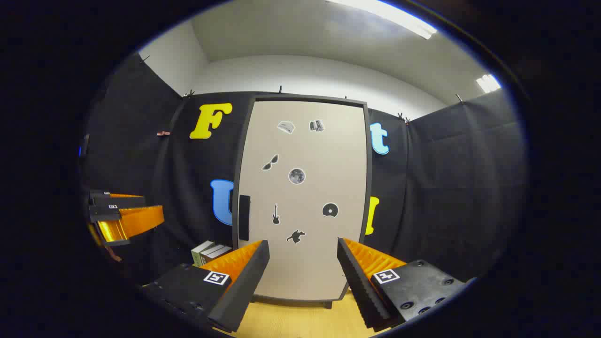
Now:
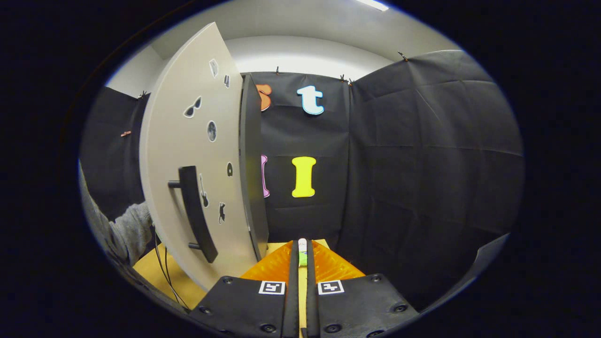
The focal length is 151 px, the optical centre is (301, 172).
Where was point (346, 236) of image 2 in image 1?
hidden
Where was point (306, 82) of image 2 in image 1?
[372, 119]
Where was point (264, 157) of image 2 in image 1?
hidden
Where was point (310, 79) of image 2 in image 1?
[374, 115]
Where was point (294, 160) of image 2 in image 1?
hidden
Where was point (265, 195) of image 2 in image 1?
hidden
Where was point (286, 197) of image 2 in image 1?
hidden
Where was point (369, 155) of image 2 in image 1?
[426, 196]
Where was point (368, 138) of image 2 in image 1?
[426, 180]
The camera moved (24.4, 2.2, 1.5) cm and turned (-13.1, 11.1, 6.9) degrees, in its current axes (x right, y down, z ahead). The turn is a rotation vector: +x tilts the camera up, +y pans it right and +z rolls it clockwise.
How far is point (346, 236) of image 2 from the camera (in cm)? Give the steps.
In image 1: hidden, so can't triangulate
Depth ≈ 109.0 cm
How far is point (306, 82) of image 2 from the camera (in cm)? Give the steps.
In image 1: (372, 119)
Lens distortion: too large to triangulate
Depth ≈ 92.1 cm
